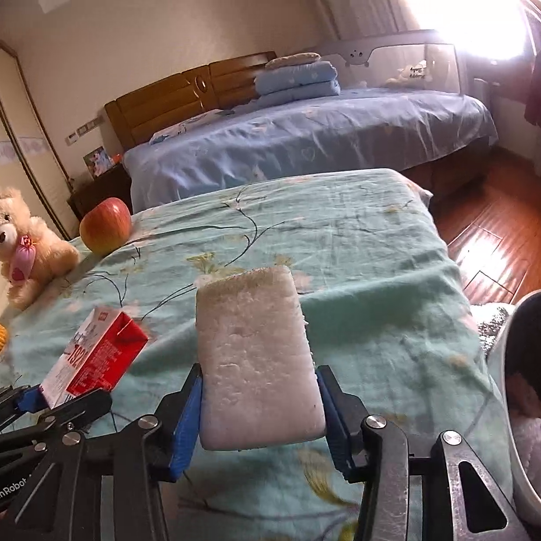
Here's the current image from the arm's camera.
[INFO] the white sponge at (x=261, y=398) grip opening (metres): 0.044
